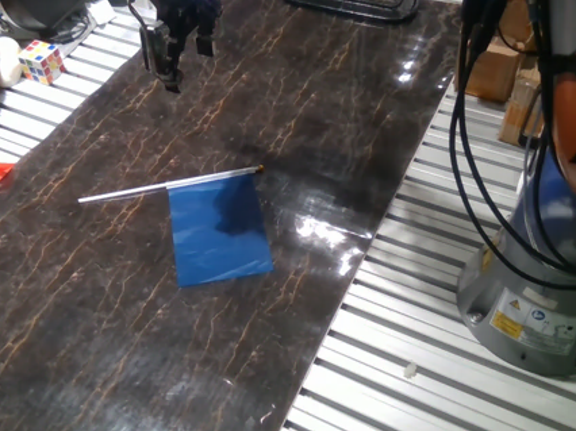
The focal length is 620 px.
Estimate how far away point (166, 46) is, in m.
0.753
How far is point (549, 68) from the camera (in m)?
0.510
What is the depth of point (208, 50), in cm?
84.3
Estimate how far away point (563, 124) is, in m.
0.499
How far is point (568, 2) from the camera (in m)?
0.468
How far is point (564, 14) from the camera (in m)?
0.476
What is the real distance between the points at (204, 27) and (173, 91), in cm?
9.9
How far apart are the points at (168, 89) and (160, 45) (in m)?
0.077
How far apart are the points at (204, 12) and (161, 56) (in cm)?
9.3
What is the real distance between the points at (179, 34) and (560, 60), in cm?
43.3
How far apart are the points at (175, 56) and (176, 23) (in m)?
0.039
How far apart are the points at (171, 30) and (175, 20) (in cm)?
1.2
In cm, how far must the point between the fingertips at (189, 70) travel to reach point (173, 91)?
4.8
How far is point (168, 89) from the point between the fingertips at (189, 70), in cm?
5.5
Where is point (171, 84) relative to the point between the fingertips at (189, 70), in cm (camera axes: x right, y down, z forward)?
-1.8, 2.6, -4.5
